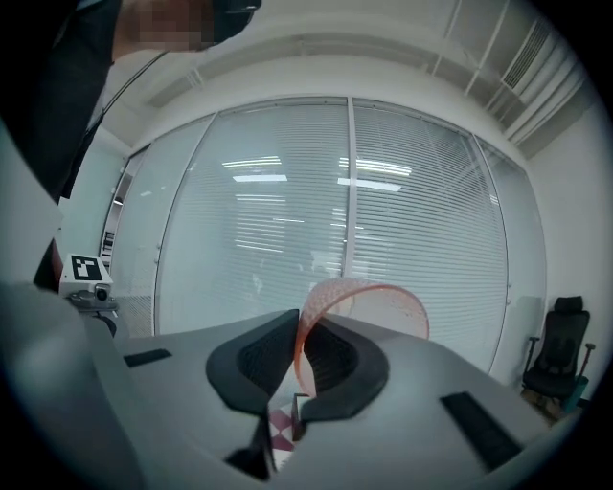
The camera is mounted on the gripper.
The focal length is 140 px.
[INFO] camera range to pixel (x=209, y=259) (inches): 26.3
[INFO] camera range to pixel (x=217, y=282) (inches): 25.2
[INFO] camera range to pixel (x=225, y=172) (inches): 29.6
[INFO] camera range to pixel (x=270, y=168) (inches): 28.1
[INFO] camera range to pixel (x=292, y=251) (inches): 24.5
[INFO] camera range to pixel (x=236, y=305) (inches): 24.0
